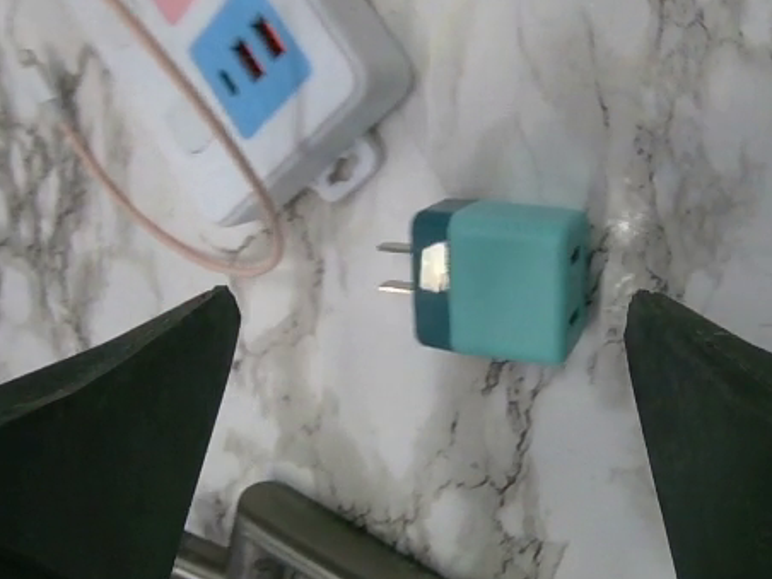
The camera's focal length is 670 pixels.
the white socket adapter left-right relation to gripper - Left
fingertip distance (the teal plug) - 0.034 m
